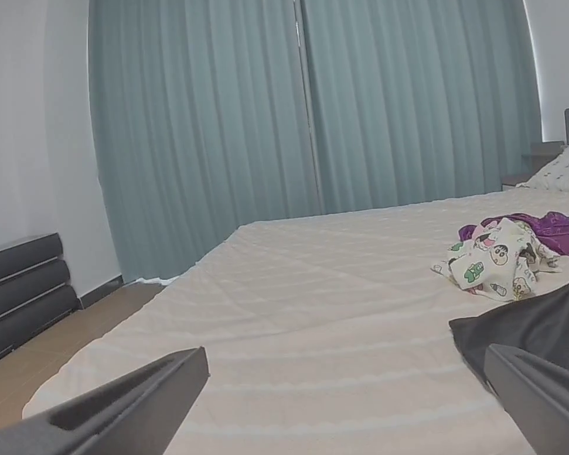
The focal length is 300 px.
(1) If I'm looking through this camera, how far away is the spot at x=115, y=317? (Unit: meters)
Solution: 1.78m.
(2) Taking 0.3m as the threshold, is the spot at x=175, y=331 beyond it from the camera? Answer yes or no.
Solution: Yes.
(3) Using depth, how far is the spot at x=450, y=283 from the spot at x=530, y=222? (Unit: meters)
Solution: 0.33m.
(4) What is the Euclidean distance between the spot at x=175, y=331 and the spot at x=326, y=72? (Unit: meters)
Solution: 1.75m.
